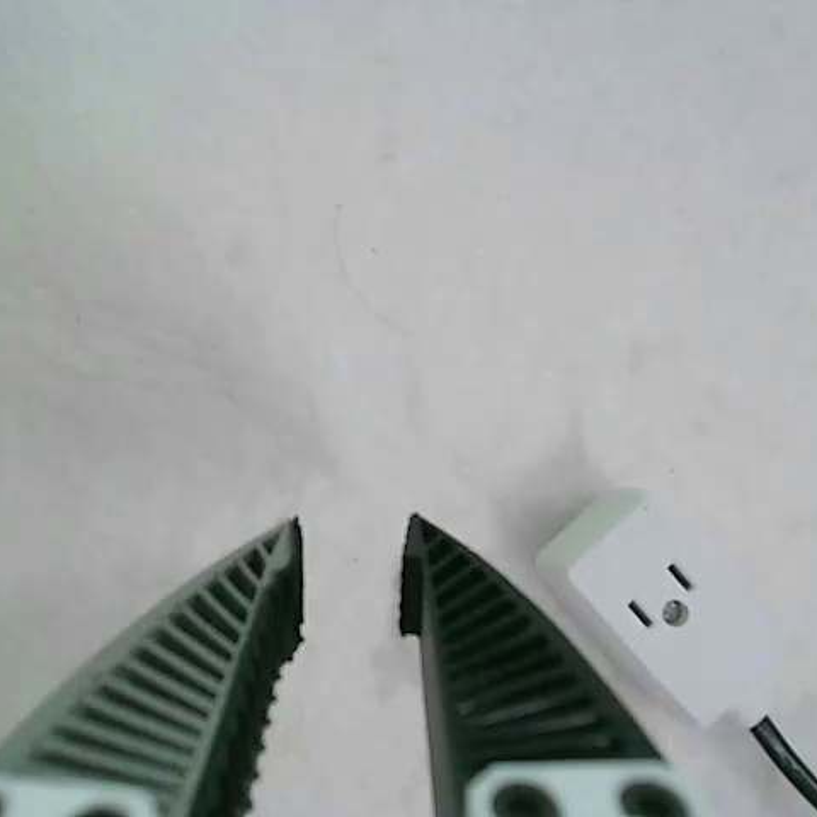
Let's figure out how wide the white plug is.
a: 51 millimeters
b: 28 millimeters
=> b
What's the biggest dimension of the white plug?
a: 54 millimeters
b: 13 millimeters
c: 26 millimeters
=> a
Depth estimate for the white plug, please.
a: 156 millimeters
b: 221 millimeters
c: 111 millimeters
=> a
